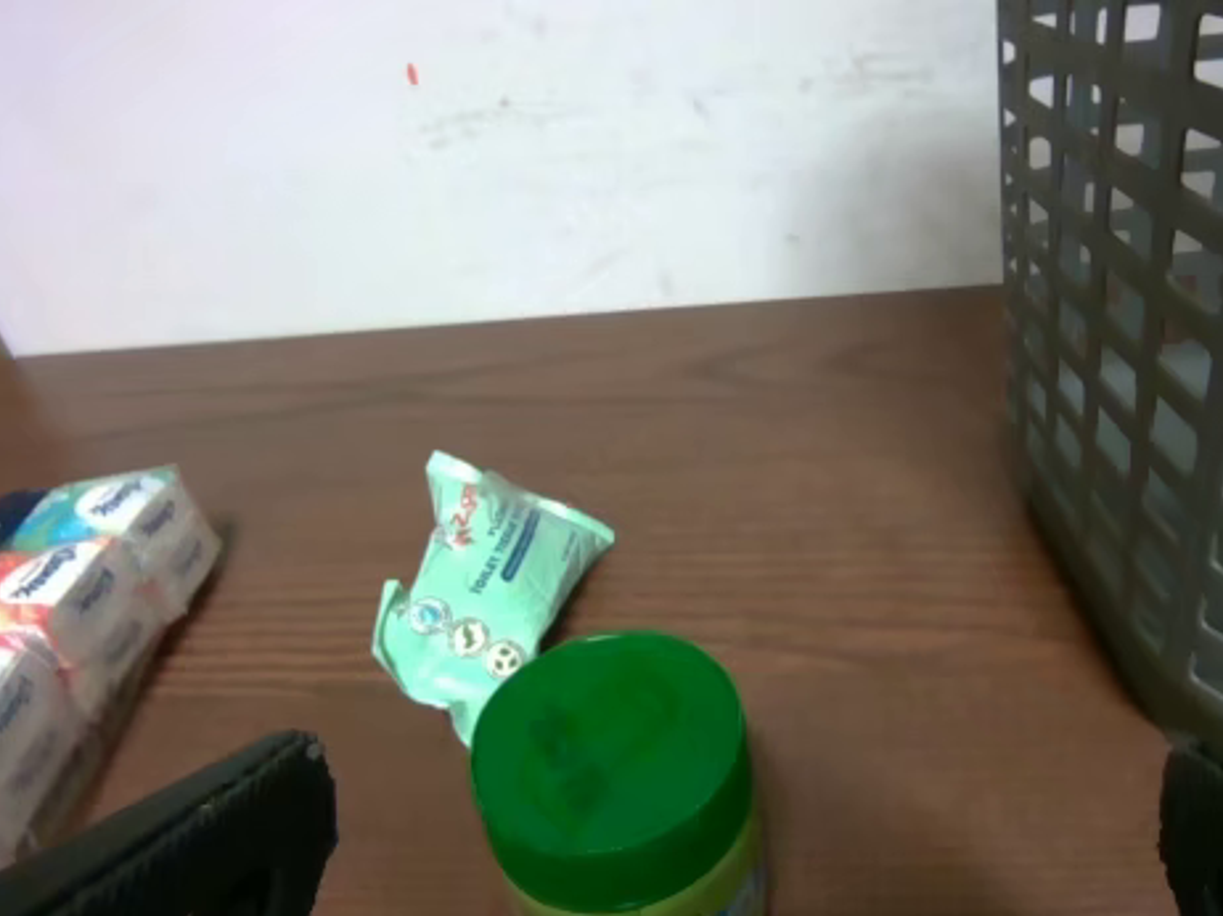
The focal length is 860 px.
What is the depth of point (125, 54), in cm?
52.7
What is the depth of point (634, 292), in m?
0.61
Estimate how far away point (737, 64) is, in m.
0.53
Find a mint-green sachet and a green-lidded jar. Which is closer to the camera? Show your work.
Mint-green sachet: pixel (514, 546), depth ≈ 33.8 cm
Green-lidded jar: pixel (610, 745), depth ≈ 20.3 cm
Comparison: 20.3 < 33.8
Closer to the camera: green-lidded jar
